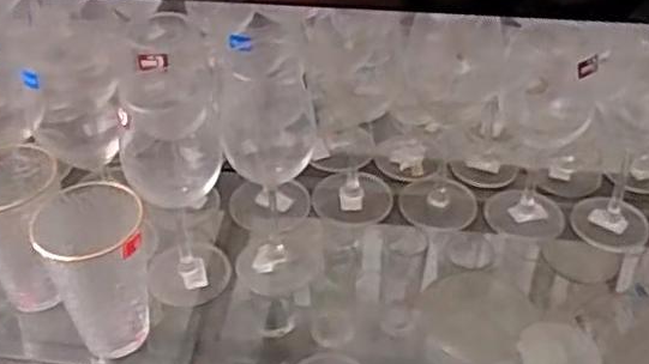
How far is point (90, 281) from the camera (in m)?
0.571
